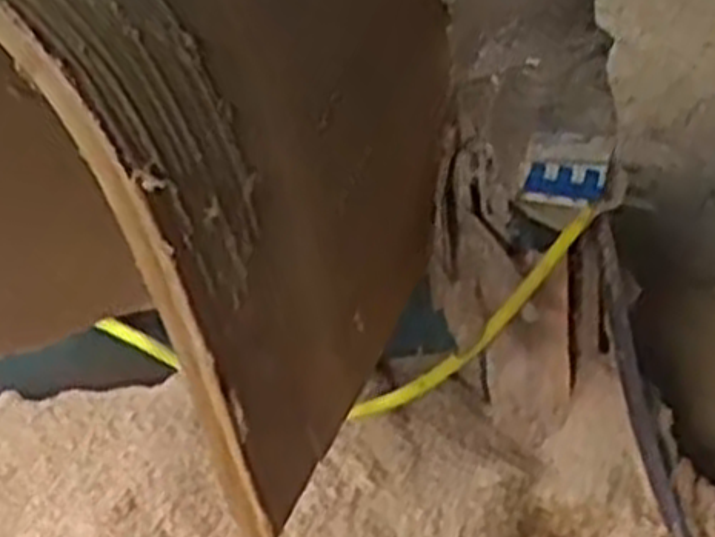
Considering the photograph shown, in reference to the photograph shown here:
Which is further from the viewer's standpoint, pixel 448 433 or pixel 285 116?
pixel 448 433

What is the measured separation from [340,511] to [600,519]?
0.200 metres

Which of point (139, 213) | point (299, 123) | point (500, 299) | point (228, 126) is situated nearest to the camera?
point (139, 213)

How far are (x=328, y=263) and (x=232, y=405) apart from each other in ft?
0.435

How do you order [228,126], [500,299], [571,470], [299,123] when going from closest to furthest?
[228,126] → [299,123] → [500,299] → [571,470]

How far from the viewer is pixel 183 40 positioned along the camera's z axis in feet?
1.868

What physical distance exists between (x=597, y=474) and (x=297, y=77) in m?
0.418

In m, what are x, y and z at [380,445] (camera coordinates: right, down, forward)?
(0.016, 0.125, 0.844)

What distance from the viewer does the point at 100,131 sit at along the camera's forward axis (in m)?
0.521

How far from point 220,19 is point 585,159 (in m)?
0.256

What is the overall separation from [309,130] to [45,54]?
17.7 centimetres

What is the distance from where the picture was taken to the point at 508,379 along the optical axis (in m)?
0.888

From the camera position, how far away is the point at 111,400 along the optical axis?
0.843 metres

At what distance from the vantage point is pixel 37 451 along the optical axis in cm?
82.7

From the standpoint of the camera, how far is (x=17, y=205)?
2.194 ft

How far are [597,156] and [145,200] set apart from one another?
316 mm

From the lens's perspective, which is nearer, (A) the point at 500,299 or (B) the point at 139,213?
(B) the point at 139,213

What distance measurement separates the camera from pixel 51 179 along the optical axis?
2.176 ft

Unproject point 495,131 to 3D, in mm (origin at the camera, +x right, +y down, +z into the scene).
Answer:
(90, -89, 777)

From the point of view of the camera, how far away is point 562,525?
891mm

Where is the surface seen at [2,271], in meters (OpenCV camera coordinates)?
(-0.203, 0.002, 0.695)

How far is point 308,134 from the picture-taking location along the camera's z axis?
2.139 feet

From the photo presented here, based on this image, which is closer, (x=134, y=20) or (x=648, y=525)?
(x=134, y=20)
